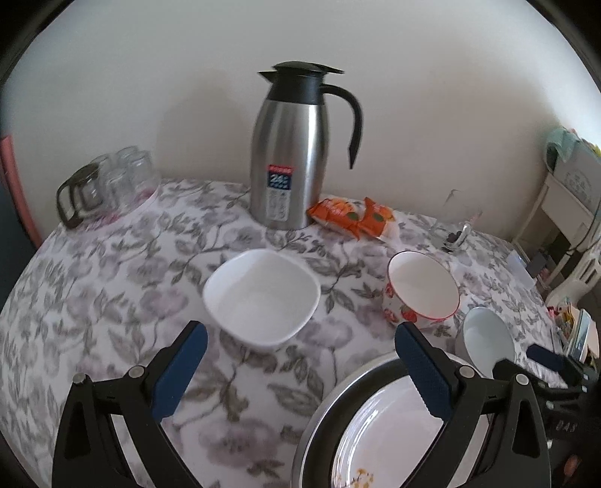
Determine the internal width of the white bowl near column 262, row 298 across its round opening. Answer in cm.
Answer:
10.5
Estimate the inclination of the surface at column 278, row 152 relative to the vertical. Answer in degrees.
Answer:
18
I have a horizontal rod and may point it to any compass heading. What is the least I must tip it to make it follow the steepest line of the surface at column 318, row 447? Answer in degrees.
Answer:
10
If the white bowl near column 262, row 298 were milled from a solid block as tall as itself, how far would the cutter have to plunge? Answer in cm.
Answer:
5.7
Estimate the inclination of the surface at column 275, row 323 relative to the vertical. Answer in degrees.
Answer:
86
